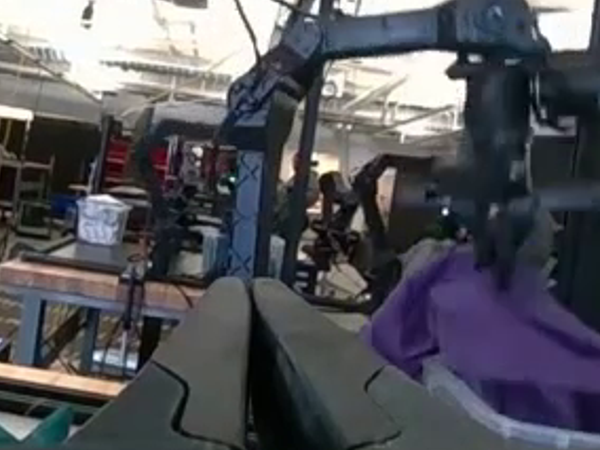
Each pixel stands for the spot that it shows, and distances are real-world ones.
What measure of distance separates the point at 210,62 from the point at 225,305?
5.583 meters

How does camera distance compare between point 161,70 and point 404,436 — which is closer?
point 404,436

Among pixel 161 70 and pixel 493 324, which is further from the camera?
pixel 161 70

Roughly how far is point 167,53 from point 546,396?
5244 millimetres

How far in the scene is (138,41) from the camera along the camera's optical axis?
5384 mm

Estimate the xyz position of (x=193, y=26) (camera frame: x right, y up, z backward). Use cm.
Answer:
(-85.8, 159.9, -539.2)

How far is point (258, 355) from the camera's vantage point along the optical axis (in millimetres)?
89

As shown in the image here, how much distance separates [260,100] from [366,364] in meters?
0.678

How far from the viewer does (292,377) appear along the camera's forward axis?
77 millimetres

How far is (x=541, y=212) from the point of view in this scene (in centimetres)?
63.5

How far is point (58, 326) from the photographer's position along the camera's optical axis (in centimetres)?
209.5

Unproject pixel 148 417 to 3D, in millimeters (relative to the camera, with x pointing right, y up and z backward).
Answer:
(-14, -18, -62)

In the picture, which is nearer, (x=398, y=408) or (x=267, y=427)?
(x=398, y=408)

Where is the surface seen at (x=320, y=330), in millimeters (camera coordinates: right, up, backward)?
(2, -13, -85)

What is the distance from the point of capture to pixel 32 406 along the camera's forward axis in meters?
0.768

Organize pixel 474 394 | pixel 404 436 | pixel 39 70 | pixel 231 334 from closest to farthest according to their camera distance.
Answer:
pixel 404 436
pixel 231 334
pixel 474 394
pixel 39 70

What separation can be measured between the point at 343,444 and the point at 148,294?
1801 millimetres

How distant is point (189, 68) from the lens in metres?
5.428

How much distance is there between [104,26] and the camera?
5337 millimetres

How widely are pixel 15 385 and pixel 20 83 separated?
5.180 m

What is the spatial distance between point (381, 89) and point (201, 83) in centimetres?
150.6

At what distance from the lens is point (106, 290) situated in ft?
5.993

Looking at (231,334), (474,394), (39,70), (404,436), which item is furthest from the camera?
(39,70)
